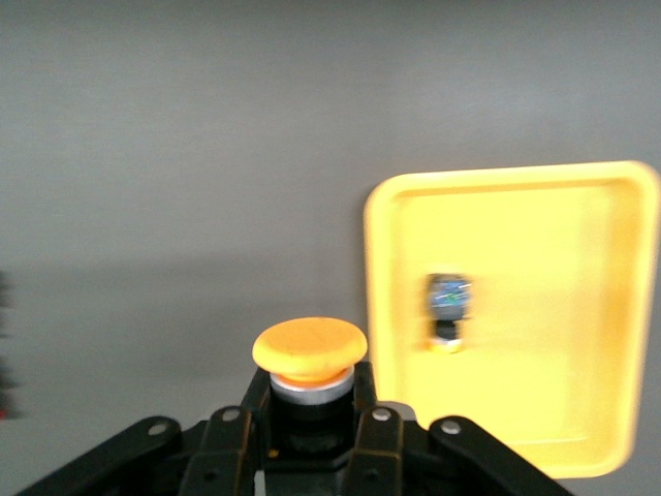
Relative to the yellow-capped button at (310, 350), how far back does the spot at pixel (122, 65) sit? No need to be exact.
~10 inches
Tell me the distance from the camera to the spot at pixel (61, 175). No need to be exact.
~15 inches
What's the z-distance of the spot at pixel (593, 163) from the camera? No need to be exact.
~15 inches
